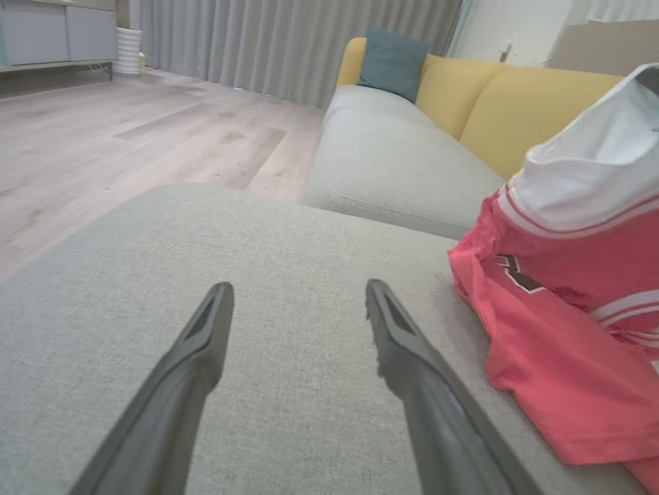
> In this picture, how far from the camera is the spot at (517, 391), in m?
0.246m, roughly.
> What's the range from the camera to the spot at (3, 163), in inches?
42.2in from the camera.
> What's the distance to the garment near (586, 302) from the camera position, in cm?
30.6cm, roughly.
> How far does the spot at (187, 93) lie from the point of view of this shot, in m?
Estimated at 2.699m.
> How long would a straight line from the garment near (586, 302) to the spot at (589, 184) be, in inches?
That's roughly 4.6in.
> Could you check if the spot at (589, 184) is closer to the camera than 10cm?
Nope
